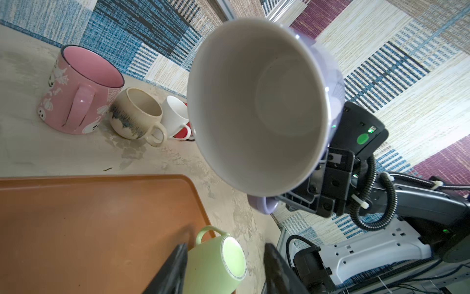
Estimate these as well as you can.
From the wrist camera's view, if the gripper slides right, is it moving away from or toward the pink mug at pixel (85, 83)?
=> away from
Going from the top of the image toward the bottom, which do you get to later: the pink mug at pixel (85, 83) or the green mug at pixel (216, 267)?
=> the green mug
To push the green mug at pixel (216, 267) away from the pink mug at pixel (85, 83), should I put my hand on the right or left side of the green mug at pixel (216, 267), as seen from the camera?
=> left
